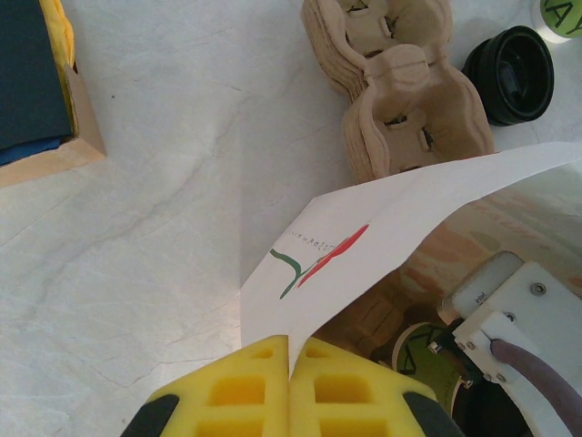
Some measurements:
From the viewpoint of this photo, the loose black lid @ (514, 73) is 36 cm away.
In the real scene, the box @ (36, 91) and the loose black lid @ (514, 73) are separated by 43 cm, point to point.
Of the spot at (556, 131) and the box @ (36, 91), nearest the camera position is the box @ (36, 91).
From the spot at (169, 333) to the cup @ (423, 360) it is 21 cm.
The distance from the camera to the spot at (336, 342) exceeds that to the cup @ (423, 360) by 5 cm.
